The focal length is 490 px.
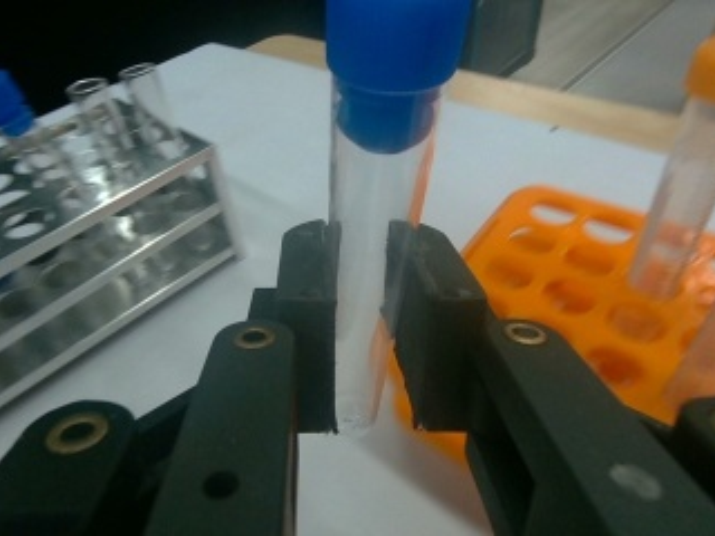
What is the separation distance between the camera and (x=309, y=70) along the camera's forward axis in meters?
0.469

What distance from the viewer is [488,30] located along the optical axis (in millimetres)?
1539

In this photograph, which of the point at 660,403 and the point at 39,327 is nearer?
the point at 660,403

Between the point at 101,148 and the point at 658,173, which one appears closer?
the point at 101,148

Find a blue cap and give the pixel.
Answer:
(394, 68)

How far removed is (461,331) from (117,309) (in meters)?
0.202

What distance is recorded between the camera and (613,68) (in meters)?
1.953

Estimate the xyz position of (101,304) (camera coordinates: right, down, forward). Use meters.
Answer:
(-0.123, 0.018, 0.226)

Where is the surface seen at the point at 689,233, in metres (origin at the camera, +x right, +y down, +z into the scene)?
(0.103, -0.011, 0.158)

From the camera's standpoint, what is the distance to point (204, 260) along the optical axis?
10.18 inches

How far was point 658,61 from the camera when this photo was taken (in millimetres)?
1972

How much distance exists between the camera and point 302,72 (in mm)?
464

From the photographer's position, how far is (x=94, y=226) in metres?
0.215

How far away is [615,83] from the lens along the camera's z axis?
72.99 inches

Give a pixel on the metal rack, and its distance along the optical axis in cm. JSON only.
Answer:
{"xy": [21, 257], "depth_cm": 18.3}

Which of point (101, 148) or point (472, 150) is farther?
point (472, 150)

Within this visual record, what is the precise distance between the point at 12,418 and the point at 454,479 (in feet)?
0.638

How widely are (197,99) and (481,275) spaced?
355mm

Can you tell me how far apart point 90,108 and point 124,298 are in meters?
0.090
